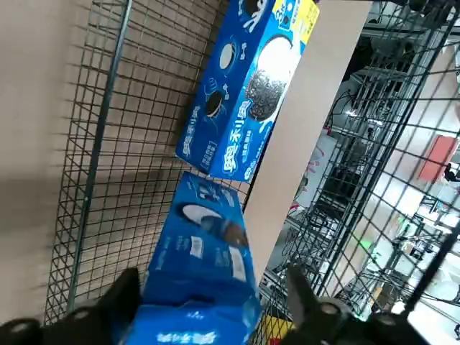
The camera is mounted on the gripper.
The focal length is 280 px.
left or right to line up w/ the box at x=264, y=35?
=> right
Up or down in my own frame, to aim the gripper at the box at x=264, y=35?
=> up
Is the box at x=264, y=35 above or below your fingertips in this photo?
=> above
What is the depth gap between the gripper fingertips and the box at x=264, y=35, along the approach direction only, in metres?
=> 0.079 m
